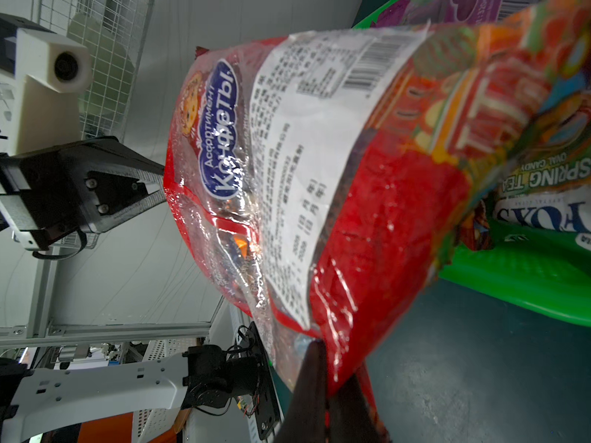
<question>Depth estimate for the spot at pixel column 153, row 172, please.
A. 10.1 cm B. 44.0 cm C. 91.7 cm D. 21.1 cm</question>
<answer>D.</answer>
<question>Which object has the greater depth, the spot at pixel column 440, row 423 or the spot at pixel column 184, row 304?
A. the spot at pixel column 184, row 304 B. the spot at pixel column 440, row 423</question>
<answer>A.</answer>
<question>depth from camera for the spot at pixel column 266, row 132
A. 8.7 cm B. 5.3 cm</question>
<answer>A.</answer>
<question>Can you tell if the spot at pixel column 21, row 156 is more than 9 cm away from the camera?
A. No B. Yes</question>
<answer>B.</answer>
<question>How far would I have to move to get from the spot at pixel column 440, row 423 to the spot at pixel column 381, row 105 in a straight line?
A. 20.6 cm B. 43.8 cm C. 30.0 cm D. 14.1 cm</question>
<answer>C.</answer>
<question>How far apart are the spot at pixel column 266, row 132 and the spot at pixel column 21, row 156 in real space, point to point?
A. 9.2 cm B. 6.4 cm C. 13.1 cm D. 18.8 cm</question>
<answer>D.</answer>
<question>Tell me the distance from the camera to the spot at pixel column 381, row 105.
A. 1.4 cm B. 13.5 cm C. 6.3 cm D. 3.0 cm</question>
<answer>C.</answer>
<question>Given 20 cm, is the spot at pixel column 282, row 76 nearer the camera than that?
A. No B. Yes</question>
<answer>B.</answer>
